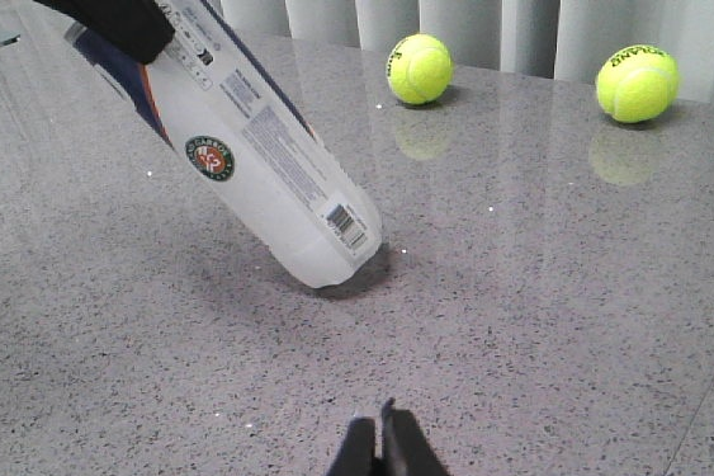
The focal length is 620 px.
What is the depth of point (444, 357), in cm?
35.1
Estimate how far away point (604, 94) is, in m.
0.523
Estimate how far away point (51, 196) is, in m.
0.574
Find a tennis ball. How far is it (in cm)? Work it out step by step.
Location: (638, 79)
Endpoints: (630, 46), (644, 119)
Size in the image = √((644 − 630)² + (119 − 46)²) = 74 px
Real size ≈ 6.0 cm
Distance = focal length × real size ÷ size in the image = 620 × 6.0 ÷ 74 = 50.3 cm
